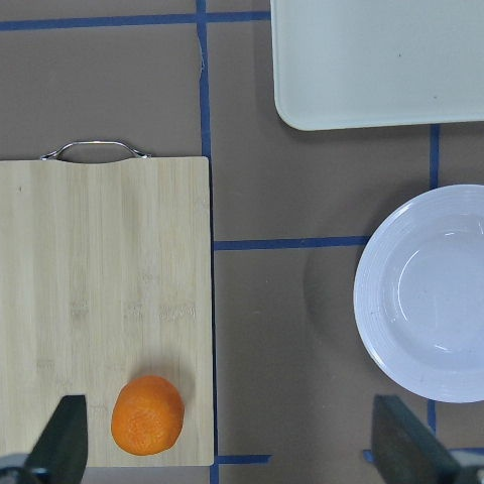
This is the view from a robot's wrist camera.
Prompt: need distance the plate located at x=431, y=286 to the orange located at x=148, y=408
Give it in millimetres.
Response: About 325 mm.

Prompt: For my lab report, what is the width of the orange located at x=148, y=408 in millimetres?
Response: About 69 mm.

Prompt: Quick one: depth of the orange located at x=148, y=408 in millimetres?
Response: About 450 mm.

